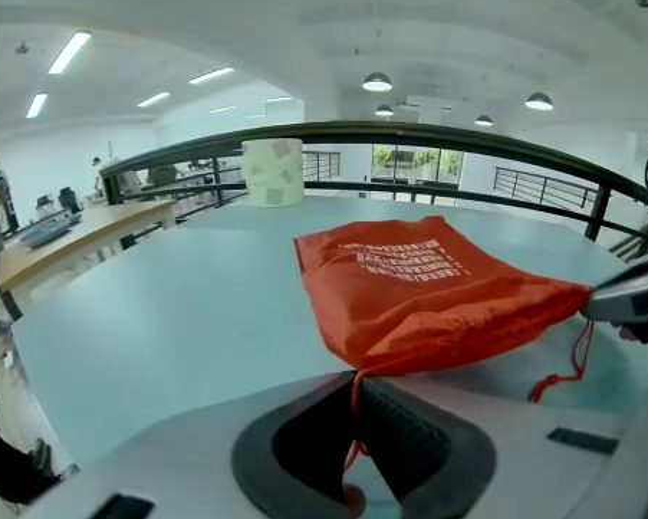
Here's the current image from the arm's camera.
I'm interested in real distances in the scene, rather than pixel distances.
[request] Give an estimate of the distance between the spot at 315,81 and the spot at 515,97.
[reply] roughly 4.63 m
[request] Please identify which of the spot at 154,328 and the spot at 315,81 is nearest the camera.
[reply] the spot at 154,328
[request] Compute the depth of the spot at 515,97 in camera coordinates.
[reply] roughly 3.18 m
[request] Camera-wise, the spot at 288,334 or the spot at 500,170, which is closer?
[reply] the spot at 288,334
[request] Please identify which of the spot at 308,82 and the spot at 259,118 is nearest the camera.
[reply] the spot at 308,82
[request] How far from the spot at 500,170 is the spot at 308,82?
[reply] roughly 5.27 m
